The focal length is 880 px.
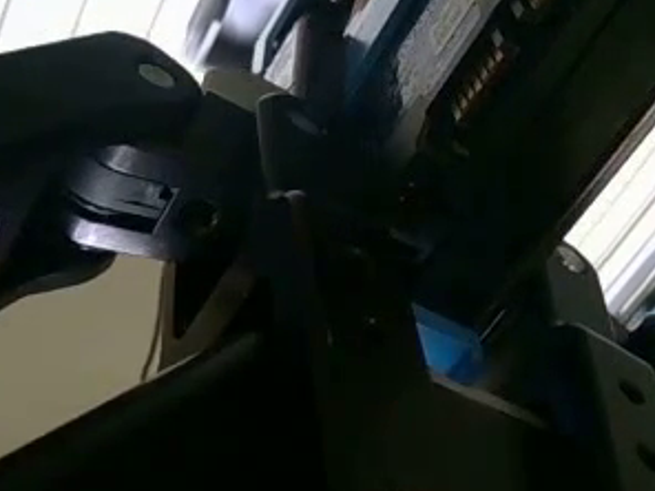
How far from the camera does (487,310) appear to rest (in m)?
0.121

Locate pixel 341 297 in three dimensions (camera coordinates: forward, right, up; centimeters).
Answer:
(8.8, 0.2, -0.5)

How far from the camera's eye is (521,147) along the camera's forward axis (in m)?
0.110

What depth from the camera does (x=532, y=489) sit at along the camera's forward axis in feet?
0.281

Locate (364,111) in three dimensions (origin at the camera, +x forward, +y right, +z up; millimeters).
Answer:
(134, 6, 21)

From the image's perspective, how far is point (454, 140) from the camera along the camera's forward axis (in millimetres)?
112

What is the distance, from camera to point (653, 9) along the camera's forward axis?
0.098 m

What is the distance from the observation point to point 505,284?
0.119 meters

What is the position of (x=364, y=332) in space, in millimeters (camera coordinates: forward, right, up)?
(86, 4, -8)

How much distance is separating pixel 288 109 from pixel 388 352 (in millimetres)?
49

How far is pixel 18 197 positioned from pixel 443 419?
51 mm

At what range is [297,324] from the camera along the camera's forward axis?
8.4 cm

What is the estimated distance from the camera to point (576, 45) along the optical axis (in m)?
0.102

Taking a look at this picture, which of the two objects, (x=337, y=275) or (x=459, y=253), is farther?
(x=459, y=253)

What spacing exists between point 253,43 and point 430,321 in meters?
0.408

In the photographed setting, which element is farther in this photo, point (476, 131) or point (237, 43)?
point (237, 43)

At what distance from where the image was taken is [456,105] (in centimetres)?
11.1

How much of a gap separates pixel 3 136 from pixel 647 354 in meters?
0.086

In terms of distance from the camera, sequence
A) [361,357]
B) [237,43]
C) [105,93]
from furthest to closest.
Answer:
[237,43] → [105,93] → [361,357]

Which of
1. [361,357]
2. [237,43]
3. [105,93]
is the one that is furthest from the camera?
[237,43]

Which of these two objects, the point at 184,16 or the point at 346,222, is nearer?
the point at 346,222

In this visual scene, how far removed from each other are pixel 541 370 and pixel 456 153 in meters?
0.029

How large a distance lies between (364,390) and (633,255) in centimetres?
55.8
